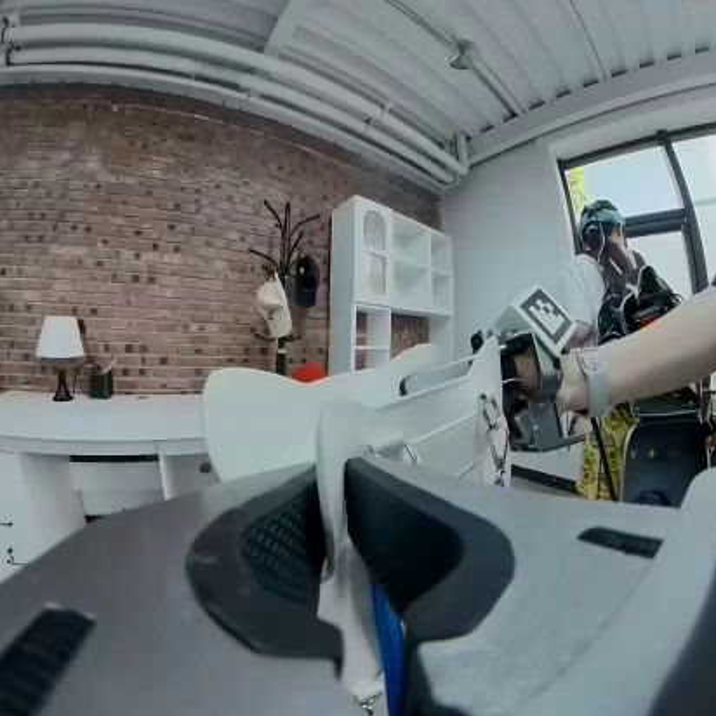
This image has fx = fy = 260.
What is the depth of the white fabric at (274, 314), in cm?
123.0
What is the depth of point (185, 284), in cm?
126.9
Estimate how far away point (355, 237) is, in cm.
146.1
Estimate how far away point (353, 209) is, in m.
1.466
